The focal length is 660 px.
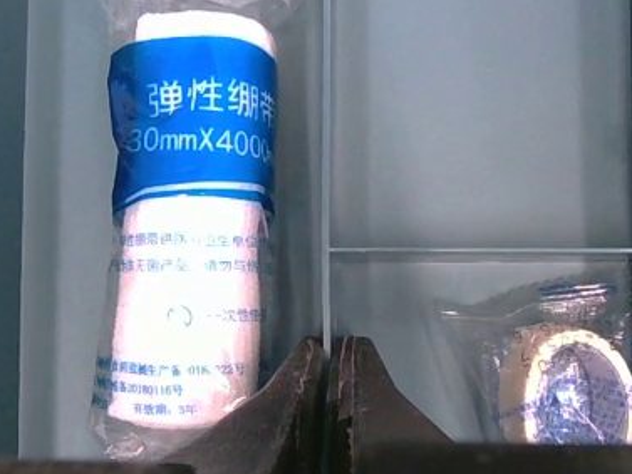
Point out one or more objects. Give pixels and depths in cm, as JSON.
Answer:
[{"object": "small wrapped tape roll", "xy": [567, 381], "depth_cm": 13.3}, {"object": "wrapped blue-and-white bandage roll", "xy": [190, 213], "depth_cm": 12.9}]

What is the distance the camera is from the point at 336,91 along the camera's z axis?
6.04 inches

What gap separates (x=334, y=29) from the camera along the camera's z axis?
0.154 m

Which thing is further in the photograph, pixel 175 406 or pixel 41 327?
pixel 41 327

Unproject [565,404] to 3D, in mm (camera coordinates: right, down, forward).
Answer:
(52, 35, 133)

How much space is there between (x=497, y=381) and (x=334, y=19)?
90mm

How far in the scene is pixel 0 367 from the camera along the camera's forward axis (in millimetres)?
145

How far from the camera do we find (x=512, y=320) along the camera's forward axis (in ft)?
0.469

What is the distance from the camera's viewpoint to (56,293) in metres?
0.153

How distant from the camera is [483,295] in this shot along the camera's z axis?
0.146 meters

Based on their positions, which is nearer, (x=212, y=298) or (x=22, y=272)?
(x=212, y=298)

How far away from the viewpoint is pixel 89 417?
0.137 metres

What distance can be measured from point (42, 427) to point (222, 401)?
50 mm

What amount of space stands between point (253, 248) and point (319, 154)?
0.029 meters

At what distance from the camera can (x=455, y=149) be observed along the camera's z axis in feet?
0.501

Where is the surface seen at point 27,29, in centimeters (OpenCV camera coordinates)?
(-6.6, -4.7, 15.8)

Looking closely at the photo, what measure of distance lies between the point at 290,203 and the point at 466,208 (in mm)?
41
